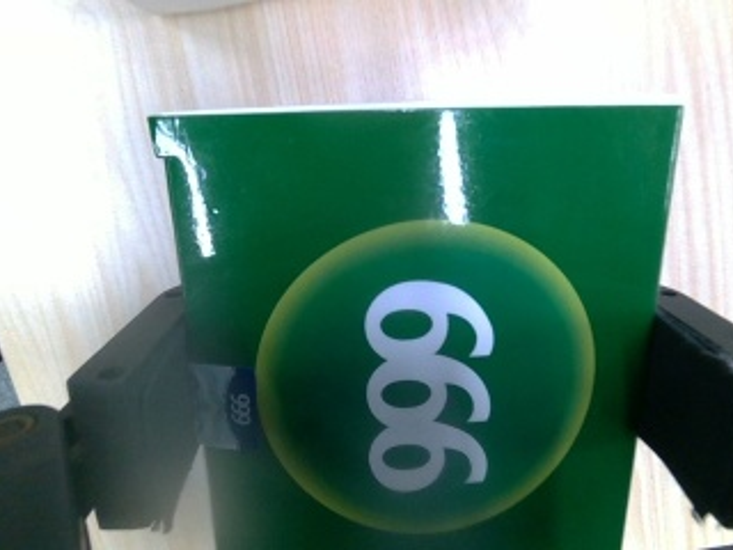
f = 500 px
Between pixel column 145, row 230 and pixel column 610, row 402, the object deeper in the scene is pixel column 145, row 230.
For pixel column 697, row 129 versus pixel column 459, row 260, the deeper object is pixel column 697, row 129.
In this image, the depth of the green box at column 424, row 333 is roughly 77 millimeters.
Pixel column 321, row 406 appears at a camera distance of 81 millimeters.
